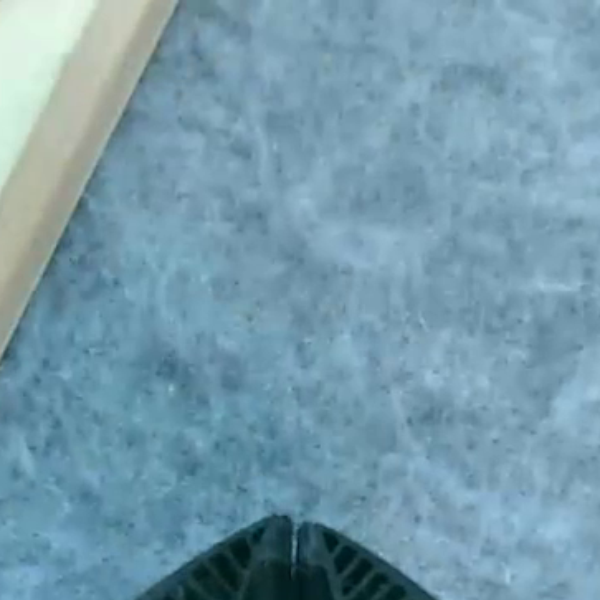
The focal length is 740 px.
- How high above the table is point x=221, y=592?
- Approximately 2.7 cm
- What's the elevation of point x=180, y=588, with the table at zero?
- Approximately 2.9 cm
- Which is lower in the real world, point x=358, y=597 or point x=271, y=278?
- Point x=271, y=278
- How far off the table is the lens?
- Approximately 13.5 cm
